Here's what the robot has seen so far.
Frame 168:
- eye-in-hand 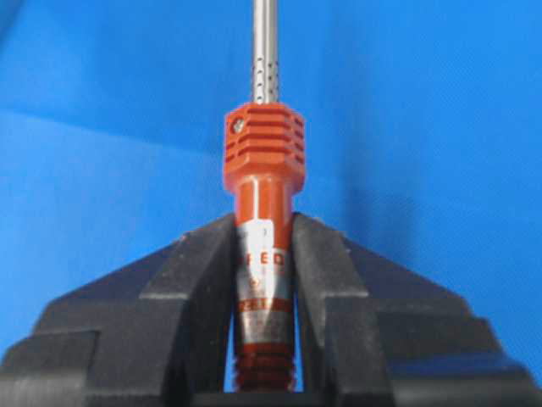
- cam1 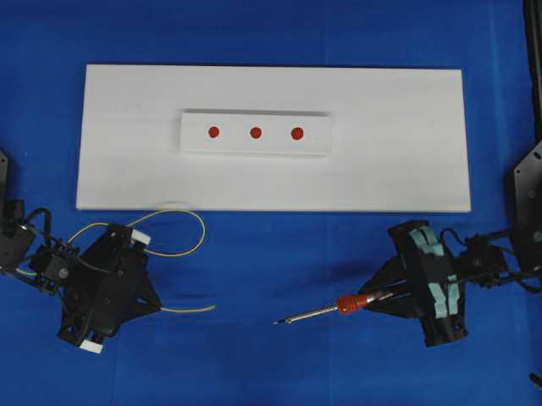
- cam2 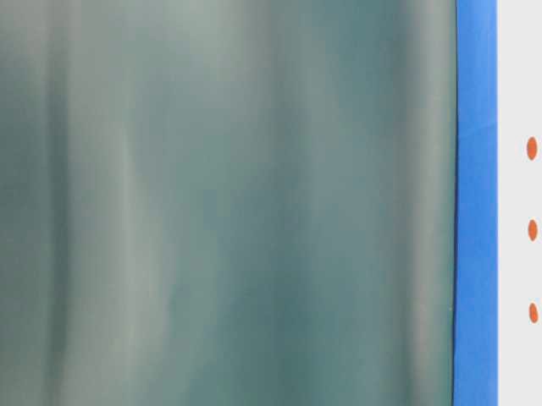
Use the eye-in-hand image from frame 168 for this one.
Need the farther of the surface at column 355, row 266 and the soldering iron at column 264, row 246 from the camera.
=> soldering iron at column 264, row 246
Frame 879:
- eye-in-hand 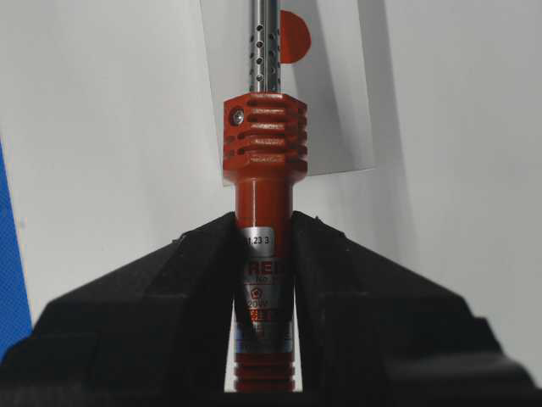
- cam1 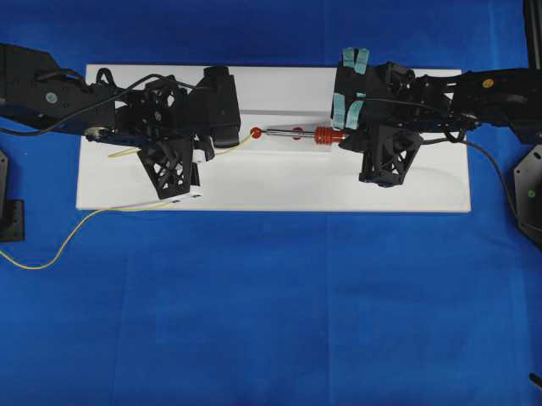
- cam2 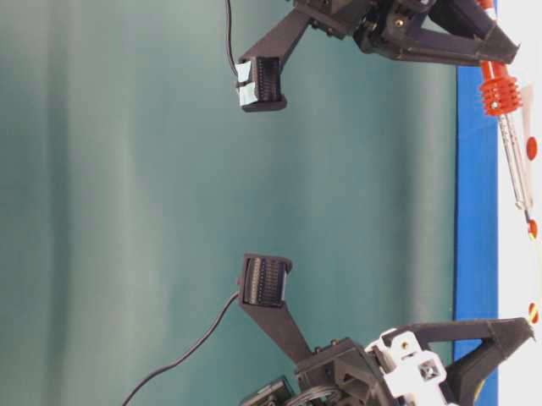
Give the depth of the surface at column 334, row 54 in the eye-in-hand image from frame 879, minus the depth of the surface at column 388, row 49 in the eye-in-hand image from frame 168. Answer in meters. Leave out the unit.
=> -0.037
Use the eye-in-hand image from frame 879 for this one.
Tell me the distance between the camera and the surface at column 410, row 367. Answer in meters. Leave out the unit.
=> 0.068
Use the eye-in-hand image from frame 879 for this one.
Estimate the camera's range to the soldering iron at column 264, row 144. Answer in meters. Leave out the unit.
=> 0.149
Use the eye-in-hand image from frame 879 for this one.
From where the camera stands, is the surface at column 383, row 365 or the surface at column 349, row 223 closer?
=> surface at column 383, row 365
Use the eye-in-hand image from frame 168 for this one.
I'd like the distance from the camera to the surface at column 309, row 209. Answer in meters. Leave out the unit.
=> 0.214
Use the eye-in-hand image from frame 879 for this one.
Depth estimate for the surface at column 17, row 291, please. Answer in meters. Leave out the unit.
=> 0.222
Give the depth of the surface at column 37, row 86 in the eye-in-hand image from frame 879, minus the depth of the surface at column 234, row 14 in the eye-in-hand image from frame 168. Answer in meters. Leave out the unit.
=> -0.032
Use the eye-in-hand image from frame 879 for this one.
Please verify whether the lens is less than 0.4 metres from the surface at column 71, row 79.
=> Yes.
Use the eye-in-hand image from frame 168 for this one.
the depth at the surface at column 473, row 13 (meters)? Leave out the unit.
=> 0.232
